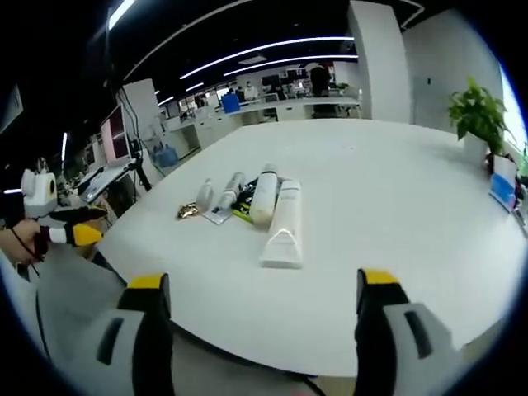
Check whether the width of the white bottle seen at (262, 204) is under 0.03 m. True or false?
false
